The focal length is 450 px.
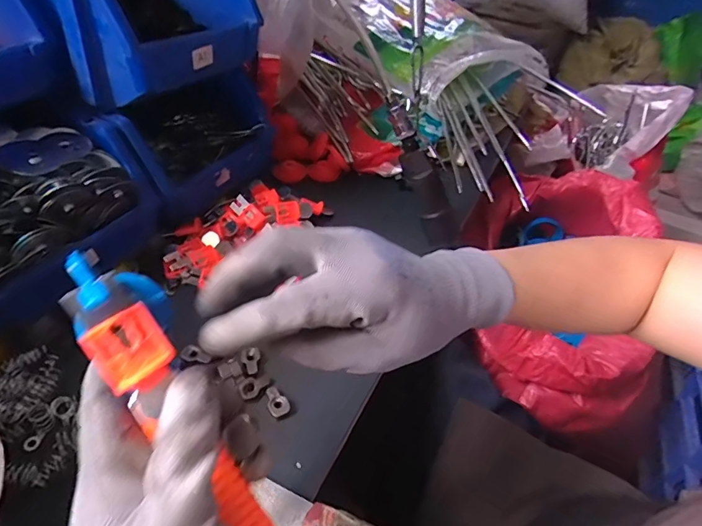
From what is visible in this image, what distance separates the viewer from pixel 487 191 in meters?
0.64

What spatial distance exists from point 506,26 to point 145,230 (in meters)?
1.99

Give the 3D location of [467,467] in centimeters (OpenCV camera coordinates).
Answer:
(13.0, 22.8, 49.6)

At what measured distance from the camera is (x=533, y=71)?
82.0 centimetres

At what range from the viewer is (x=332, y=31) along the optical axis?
74.1 centimetres

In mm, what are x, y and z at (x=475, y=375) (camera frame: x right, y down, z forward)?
(155, 141, 556)

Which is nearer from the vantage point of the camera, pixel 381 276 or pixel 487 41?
pixel 381 276

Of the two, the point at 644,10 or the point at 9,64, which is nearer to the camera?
the point at 9,64

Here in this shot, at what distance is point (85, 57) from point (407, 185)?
353 millimetres

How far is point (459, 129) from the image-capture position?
69.8cm

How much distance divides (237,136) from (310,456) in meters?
0.42

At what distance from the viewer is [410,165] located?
0.51m

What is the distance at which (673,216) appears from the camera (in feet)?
6.18

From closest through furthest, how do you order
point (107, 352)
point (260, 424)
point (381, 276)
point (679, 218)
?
1. point (107, 352)
2. point (381, 276)
3. point (260, 424)
4. point (679, 218)

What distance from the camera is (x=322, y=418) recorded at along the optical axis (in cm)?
38.3

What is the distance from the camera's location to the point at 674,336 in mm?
320

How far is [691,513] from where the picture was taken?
0.26m

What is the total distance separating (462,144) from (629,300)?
1.414 ft

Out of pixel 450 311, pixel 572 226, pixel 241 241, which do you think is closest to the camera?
pixel 450 311

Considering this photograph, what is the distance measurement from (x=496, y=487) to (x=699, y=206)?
6.340ft

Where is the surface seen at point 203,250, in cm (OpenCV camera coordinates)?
(-17.1, -1.4, 51.5)

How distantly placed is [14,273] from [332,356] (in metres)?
0.32

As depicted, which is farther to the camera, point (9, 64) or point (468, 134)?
point (468, 134)
